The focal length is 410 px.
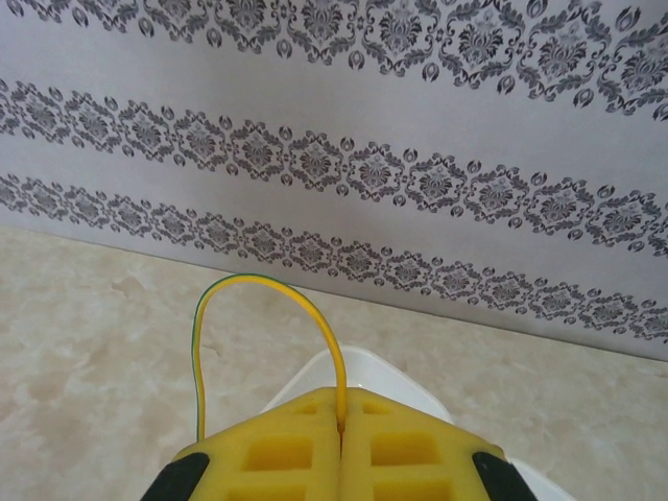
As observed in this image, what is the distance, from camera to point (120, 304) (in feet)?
1.700

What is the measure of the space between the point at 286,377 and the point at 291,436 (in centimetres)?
41.8

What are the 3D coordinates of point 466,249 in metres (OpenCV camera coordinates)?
(0.145, -0.005, 0.451)

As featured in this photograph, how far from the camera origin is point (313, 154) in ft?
1.321

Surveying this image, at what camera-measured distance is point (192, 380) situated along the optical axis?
0.461 m

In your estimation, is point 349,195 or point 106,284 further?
point 106,284

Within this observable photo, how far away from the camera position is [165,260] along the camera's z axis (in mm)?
570

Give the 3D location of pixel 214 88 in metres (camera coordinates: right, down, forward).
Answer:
(-0.109, -0.151, 0.370)

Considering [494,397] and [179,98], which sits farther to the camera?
[494,397]

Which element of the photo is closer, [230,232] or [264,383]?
[264,383]

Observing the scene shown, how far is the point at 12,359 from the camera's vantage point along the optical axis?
18.18 inches

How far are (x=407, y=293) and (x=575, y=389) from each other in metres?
0.227

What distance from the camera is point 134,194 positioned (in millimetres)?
493

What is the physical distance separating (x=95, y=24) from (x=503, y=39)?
33.5 centimetres

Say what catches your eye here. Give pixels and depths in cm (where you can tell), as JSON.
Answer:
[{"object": "wall", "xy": [418, 157], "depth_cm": 38.1}, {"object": "arched yellow-green wire", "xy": [257, 277]}]

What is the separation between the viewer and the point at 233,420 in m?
0.436

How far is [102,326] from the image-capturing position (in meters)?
0.497

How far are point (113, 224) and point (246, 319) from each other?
8.73 inches
